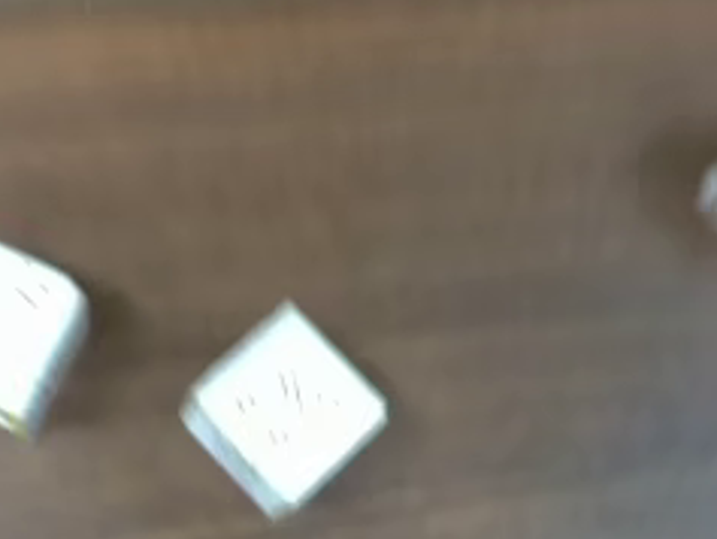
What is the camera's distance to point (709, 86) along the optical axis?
29.8 centimetres

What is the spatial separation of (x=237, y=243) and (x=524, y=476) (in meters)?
0.09

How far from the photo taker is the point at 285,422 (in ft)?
0.67

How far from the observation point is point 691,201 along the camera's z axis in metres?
0.28

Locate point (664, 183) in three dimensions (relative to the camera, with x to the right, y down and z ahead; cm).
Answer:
(8.3, -2.3, 28.3)

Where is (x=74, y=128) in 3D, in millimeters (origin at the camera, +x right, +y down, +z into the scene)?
(-73, -36, 246)

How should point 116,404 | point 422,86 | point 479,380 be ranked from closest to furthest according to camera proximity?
point 116,404 → point 479,380 → point 422,86

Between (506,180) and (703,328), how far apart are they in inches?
2.56

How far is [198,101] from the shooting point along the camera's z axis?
257 mm

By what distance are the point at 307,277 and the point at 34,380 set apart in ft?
0.26

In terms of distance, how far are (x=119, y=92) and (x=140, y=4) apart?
27 mm

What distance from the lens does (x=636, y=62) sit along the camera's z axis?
0.29 meters

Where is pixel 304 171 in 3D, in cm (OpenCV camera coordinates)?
(-1.5, -2.5, 25.7)

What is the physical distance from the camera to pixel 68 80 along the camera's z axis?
25.0cm

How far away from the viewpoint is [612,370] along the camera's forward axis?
260mm

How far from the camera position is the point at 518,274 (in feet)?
0.86

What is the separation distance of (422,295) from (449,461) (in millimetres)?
43

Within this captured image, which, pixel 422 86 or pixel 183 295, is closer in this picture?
pixel 183 295

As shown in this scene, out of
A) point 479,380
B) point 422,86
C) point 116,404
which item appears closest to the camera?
point 116,404

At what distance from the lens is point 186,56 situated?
0.26 metres

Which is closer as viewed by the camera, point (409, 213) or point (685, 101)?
point (409, 213)

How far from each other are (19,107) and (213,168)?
0.169 feet

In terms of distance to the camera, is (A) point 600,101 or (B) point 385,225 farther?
(A) point 600,101
